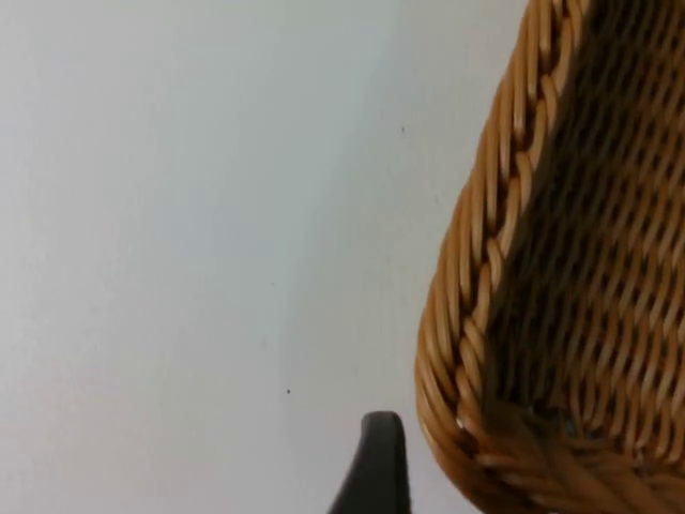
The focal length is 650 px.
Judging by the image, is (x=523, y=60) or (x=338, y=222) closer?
(x=523, y=60)

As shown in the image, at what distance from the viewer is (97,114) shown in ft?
0.726

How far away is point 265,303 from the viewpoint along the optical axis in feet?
0.707

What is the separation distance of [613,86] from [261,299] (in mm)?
144

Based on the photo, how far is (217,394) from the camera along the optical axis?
20.7cm

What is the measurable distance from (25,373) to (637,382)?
19.3 centimetres

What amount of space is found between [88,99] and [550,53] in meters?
0.148

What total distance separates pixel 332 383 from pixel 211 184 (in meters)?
0.078

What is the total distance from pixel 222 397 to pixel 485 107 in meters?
0.140

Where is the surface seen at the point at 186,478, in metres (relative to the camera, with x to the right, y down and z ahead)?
(-0.048, 0.063, 0.200)

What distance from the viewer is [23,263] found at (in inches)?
8.16

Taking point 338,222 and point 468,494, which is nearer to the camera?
point 468,494

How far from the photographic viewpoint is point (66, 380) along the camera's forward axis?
201 mm

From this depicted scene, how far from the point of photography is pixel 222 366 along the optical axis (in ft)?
0.686

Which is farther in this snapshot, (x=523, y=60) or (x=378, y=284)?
(x=378, y=284)

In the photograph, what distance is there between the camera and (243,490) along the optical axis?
202 mm

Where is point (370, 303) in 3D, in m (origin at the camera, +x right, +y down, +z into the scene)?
(0.008, 0.012, 0.220)

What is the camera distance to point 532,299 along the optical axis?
21.9 centimetres

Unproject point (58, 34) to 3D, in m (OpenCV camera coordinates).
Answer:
(-0.098, -0.080, 0.225)

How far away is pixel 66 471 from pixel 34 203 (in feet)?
0.276

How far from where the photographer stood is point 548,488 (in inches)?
6.17
